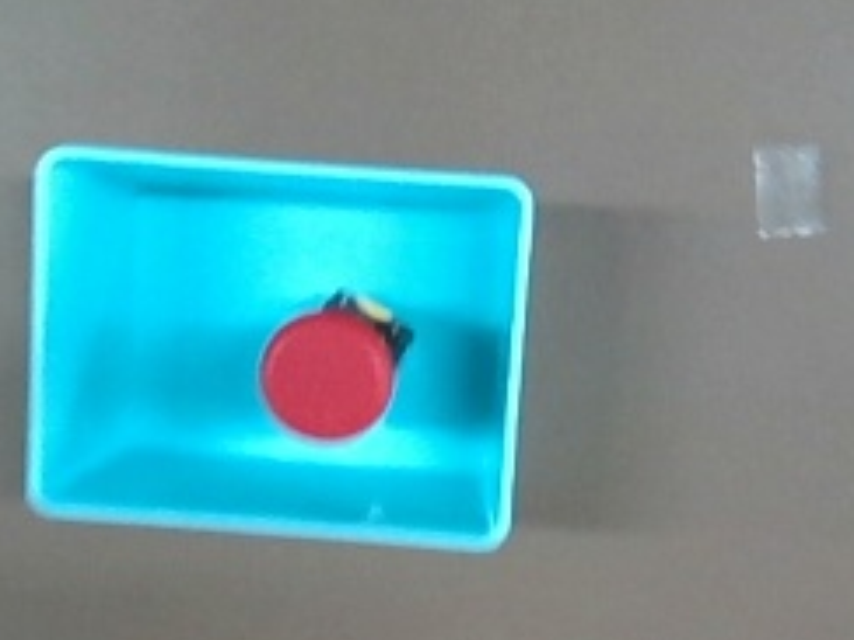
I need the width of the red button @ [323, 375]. 38 mm
